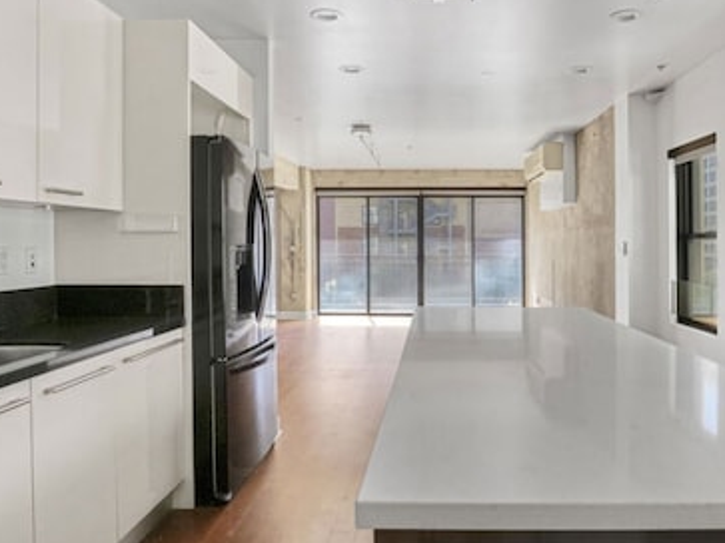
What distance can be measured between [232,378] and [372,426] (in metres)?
1.50

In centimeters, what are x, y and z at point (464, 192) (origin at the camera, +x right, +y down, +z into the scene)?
(176, -136, 1111)

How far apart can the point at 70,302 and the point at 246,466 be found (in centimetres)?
117

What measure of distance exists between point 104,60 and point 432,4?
1.63 meters

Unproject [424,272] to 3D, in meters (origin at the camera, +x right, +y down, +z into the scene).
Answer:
(1.09, 0.01, 11.25)

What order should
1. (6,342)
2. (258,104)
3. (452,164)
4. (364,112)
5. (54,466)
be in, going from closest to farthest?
(54,466) < (6,342) < (258,104) < (364,112) < (452,164)

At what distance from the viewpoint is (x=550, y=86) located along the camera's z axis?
5.21 m

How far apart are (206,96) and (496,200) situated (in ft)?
27.7

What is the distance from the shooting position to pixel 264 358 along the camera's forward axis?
12.2 feet

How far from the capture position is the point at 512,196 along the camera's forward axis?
11108 millimetres

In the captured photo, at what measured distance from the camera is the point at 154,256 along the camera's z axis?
122 inches

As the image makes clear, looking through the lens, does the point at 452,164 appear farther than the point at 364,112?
Yes

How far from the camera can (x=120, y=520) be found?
2.51m

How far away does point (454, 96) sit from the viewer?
18.2 ft

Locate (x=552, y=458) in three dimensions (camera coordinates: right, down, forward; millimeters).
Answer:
(279, 272, 948)

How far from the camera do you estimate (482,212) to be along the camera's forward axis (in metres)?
11.2

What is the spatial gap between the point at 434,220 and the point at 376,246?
1.09m

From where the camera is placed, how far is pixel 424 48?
4155 mm

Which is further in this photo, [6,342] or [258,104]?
[258,104]

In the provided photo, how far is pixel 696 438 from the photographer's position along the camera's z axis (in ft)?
3.35

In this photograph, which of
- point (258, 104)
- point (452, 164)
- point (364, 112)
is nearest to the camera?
point (258, 104)

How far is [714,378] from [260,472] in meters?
2.69
